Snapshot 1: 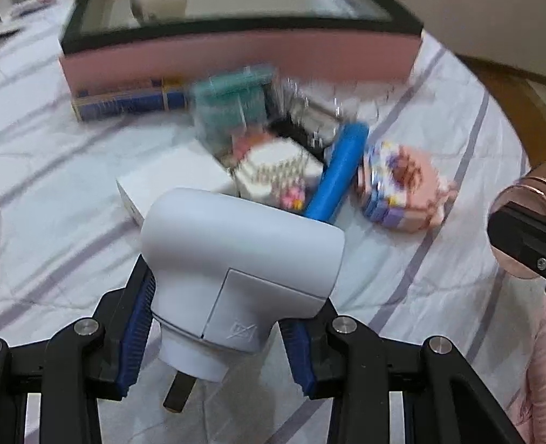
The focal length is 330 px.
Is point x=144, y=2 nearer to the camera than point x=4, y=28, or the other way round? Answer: point x=144, y=2
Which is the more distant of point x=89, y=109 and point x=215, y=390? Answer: point x=89, y=109
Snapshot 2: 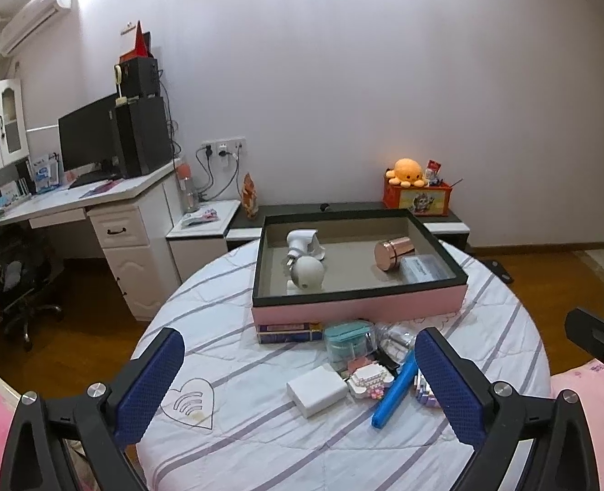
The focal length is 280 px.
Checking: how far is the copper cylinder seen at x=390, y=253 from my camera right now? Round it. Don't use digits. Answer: forty-one centimetres
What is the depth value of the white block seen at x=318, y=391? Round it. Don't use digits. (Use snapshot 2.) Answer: twenty-four centimetres
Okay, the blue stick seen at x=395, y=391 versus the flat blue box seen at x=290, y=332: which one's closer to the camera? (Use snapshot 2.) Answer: the blue stick
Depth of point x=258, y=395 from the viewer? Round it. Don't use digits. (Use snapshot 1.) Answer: thirteen centimetres
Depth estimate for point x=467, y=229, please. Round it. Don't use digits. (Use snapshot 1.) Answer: nineteen centimetres
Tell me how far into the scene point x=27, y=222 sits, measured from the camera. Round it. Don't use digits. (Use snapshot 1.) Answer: fifteen centimetres
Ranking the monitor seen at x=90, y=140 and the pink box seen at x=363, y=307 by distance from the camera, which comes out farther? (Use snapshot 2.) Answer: the monitor
